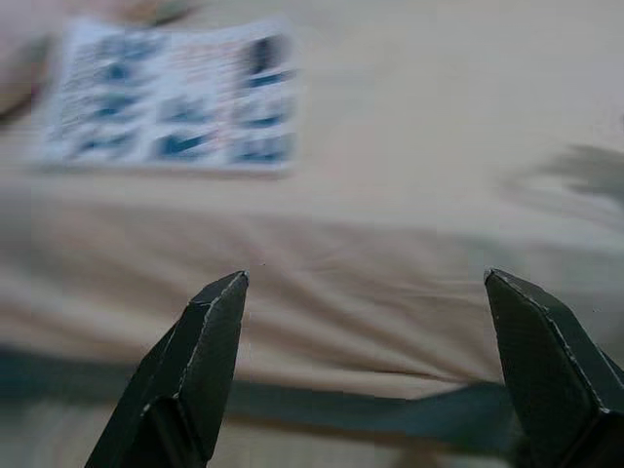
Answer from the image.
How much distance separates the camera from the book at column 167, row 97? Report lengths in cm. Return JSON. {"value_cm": 31.6}
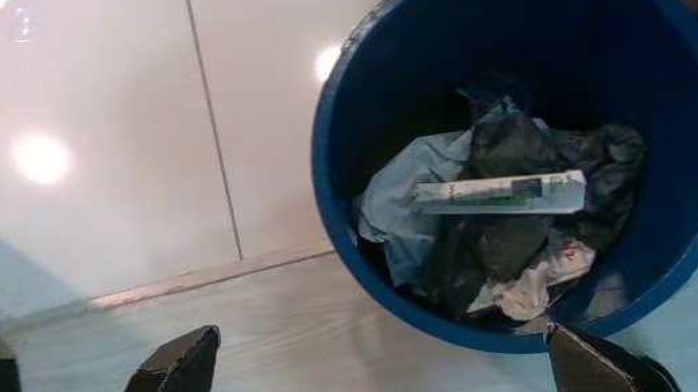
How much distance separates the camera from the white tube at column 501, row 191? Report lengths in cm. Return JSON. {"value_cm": 45.3}
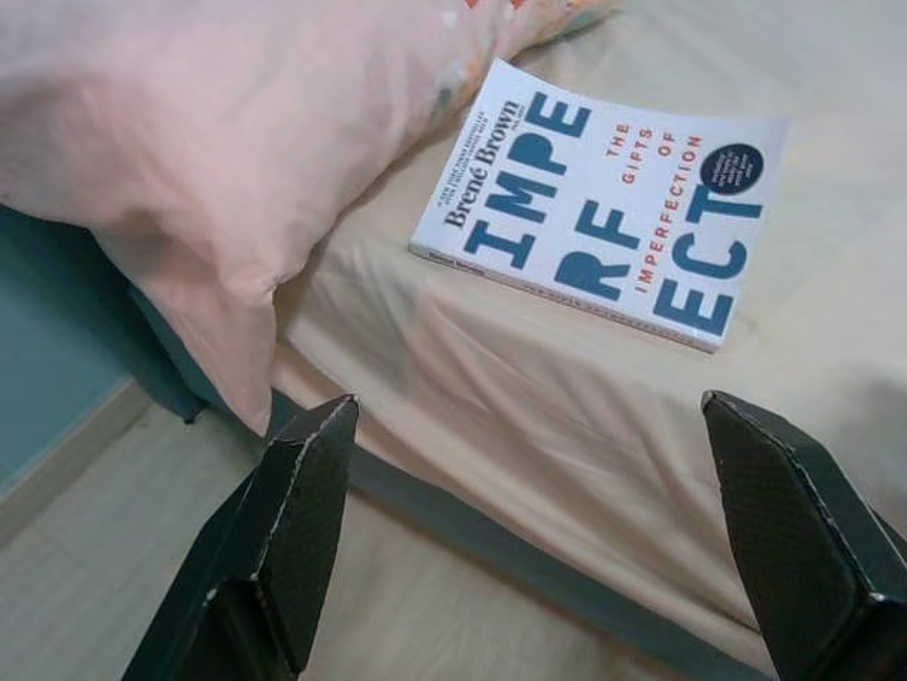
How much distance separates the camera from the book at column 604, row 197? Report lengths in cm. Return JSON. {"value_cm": 35.6}
